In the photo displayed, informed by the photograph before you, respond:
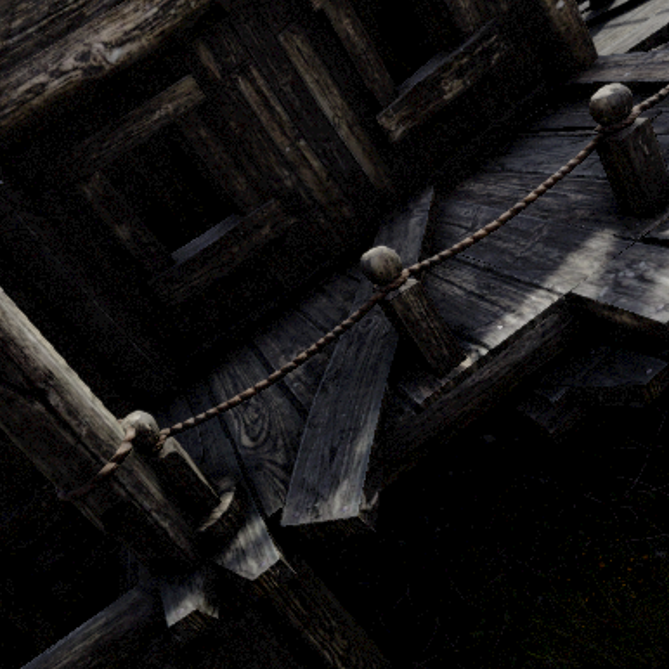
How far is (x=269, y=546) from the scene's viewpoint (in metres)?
2.71

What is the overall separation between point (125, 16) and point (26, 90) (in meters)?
0.90

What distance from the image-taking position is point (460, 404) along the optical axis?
10.3 feet

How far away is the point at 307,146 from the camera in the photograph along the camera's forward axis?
491cm

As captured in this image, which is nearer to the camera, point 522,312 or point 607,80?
point 522,312

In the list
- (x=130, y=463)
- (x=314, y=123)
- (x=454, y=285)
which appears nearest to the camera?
(x=130, y=463)

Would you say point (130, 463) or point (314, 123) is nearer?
point (130, 463)

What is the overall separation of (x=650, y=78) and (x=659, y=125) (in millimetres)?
704

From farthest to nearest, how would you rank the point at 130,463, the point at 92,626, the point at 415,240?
the point at 415,240, the point at 92,626, the point at 130,463

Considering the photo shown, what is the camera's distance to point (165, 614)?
2630 millimetres

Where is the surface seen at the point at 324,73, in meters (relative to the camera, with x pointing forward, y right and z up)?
(4.83, -0.11, 2.12)

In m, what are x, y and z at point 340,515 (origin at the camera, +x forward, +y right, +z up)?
(2.63, 0.02, -0.89)

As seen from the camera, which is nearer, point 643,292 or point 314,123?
point 643,292

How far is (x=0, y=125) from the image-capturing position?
157 inches

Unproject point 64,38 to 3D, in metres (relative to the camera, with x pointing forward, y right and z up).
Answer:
(4.09, -1.98, 2.13)

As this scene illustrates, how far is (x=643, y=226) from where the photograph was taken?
11.2 ft

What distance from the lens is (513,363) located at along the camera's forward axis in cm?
321

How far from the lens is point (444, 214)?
480cm

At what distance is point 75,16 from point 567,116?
404 cm

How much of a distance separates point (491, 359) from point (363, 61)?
2.97 m

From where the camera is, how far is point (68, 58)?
406 cm

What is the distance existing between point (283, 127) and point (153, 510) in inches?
134

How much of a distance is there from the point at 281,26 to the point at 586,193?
266 centimetres
